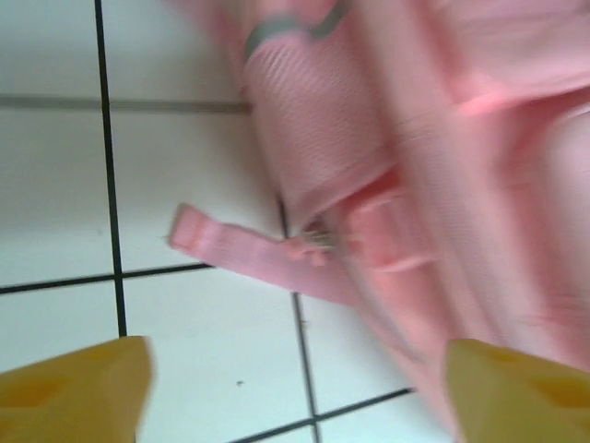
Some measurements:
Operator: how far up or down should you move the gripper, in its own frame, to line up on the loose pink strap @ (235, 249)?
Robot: 4.1 cm down.
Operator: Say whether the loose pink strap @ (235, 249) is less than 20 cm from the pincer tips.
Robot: Yes.
